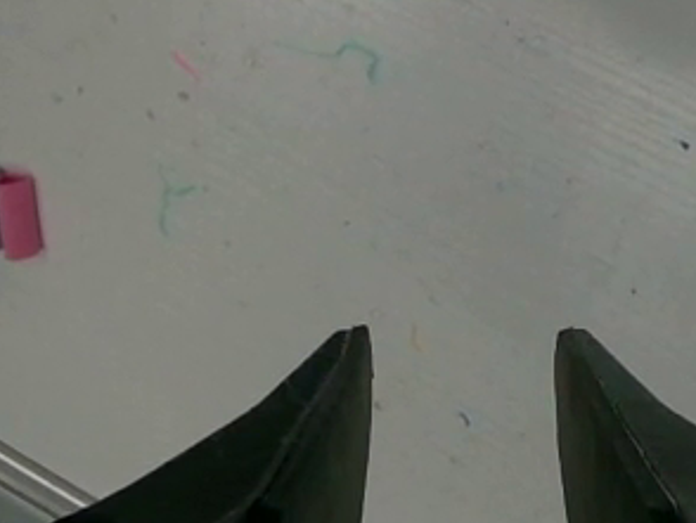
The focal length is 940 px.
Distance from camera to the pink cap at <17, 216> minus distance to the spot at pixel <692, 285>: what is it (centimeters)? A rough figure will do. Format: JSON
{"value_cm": 9}
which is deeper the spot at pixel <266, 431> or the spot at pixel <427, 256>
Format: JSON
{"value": "spot at pixel <427, 256>"}
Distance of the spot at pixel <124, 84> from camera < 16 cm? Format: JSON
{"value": false}
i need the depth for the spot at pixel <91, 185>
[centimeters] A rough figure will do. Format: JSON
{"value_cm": 34}
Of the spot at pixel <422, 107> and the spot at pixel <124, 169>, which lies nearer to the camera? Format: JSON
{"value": "spot at pixel <422, 107>"}
